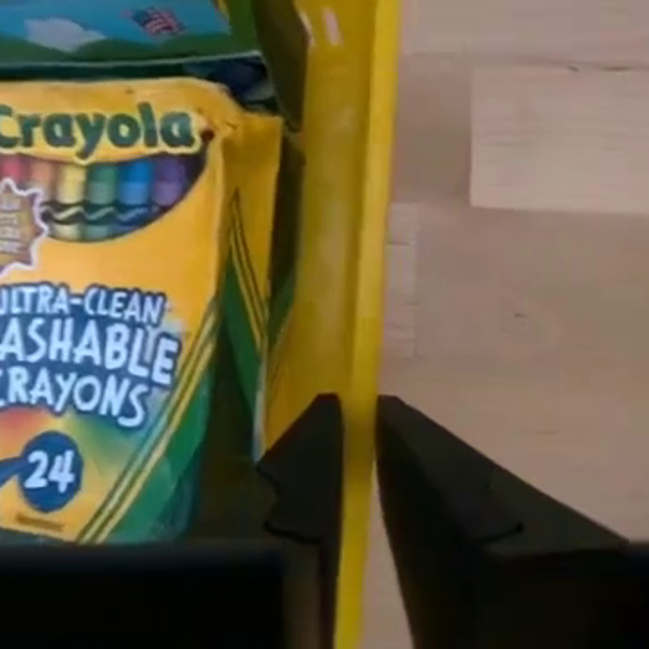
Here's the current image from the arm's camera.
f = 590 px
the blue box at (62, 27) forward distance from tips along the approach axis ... 1.3 cm
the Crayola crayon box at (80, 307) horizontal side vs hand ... left
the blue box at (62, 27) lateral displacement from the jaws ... left 5.2 cm
